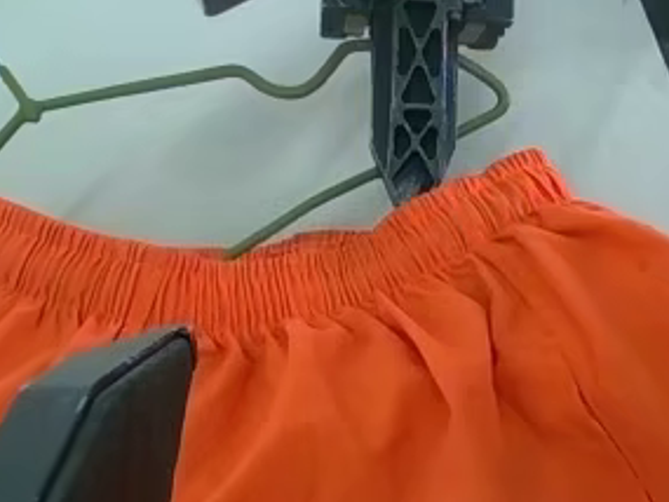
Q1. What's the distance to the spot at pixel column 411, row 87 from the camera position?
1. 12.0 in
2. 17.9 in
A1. 1

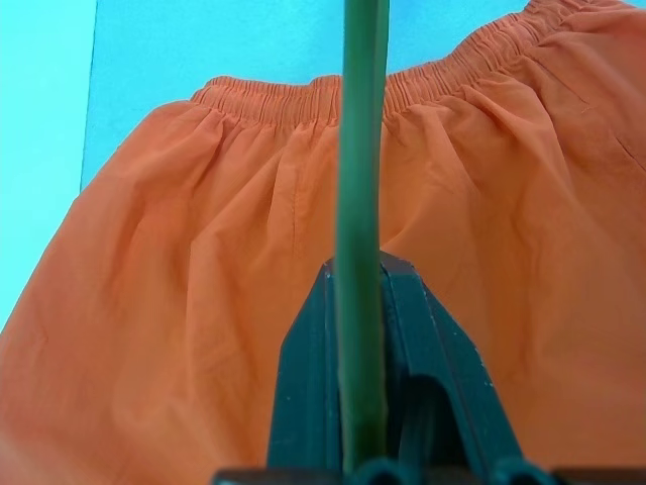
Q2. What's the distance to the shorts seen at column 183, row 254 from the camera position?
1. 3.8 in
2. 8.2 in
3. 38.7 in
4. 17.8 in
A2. 2

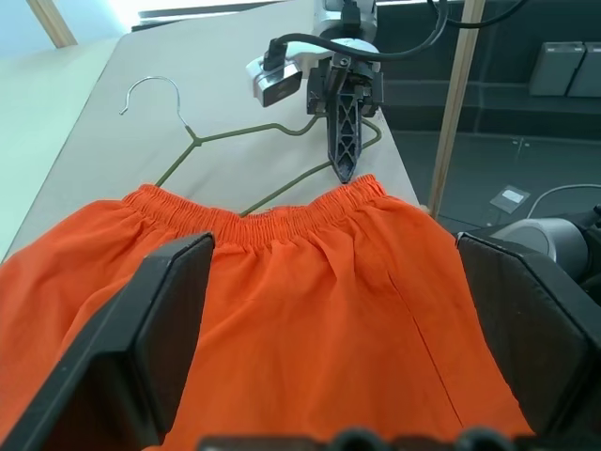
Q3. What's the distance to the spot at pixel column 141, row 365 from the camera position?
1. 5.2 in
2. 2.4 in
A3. 2

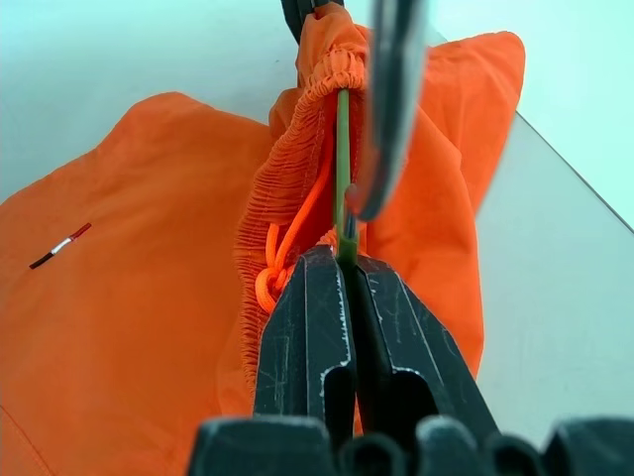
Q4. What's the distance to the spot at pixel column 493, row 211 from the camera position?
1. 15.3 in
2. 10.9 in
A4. 2

